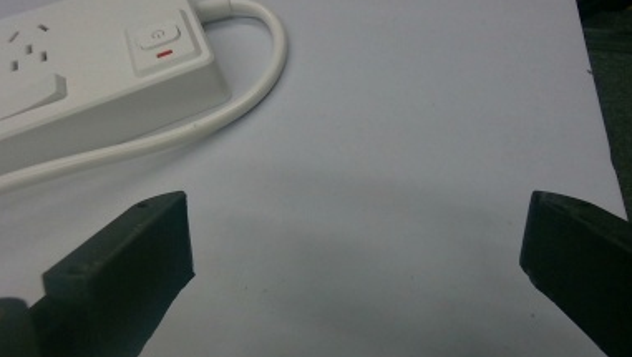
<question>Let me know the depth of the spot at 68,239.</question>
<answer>14.4 centimetres or so.</answer>
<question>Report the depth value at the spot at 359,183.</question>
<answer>Maybe 14.5 centimetres.</answer>
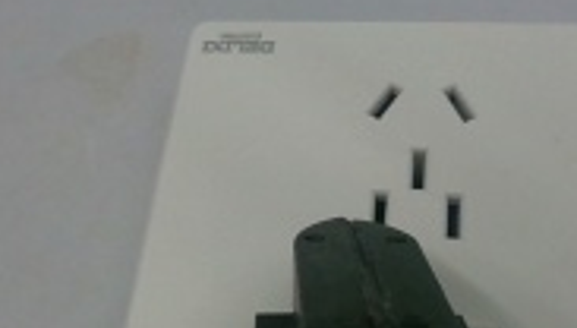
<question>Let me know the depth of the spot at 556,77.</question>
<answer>12.9 centimetres or so.</answer>
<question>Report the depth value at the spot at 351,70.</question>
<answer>Maybe 13.6 centimetres.</answer>
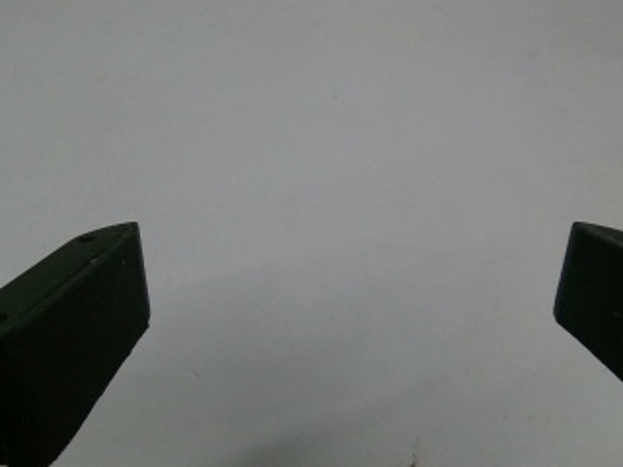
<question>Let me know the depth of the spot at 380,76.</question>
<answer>26.4 centimetres or so.</answer>
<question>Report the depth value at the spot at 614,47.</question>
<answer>Maybe 31.9 centimetres.</answer>
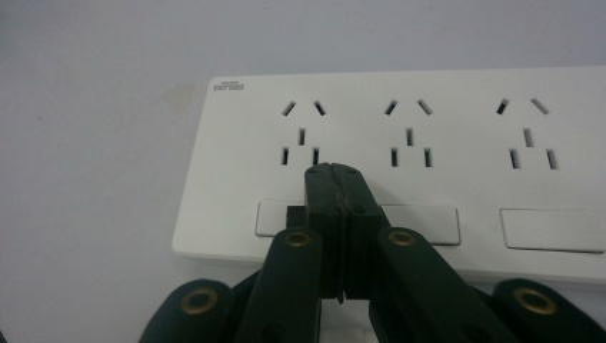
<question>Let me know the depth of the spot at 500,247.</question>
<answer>10.5 centimetres or so.</answer>
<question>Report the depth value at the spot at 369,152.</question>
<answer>Maybe 12.5 centimetres.</answer>
